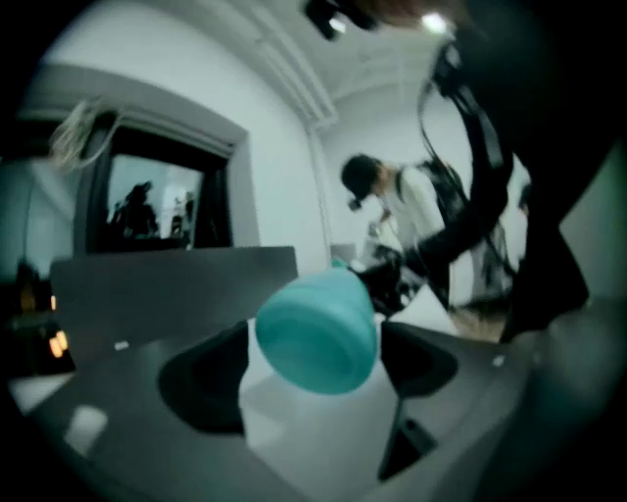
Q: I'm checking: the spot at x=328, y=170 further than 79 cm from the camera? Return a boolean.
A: True
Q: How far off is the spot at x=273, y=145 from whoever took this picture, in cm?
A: The spot at x=273, y=145 sits about 99.5 cm away.
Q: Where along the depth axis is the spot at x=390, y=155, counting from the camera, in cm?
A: It's roughly 157.4 cm from the lens.
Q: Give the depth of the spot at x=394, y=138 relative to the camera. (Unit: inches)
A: Close to 59.8 in.
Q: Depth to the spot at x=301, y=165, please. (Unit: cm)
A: Depth: 141.8 cm.
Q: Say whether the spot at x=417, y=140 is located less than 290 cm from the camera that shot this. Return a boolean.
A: True
